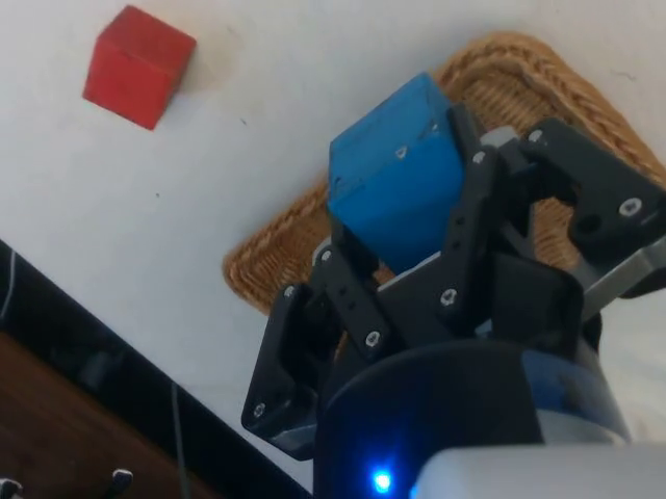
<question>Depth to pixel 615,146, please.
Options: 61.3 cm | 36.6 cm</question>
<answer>36.6 cm</answer>
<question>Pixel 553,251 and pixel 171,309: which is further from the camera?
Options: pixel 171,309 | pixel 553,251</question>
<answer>pixel 171,309</answer>
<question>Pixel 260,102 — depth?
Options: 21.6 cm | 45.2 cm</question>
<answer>45.2 cm</answer>
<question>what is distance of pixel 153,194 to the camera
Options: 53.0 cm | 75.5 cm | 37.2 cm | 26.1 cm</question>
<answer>53.0 cm</answer>
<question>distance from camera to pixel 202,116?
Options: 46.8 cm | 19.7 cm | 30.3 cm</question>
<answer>46.8 cm</answer>
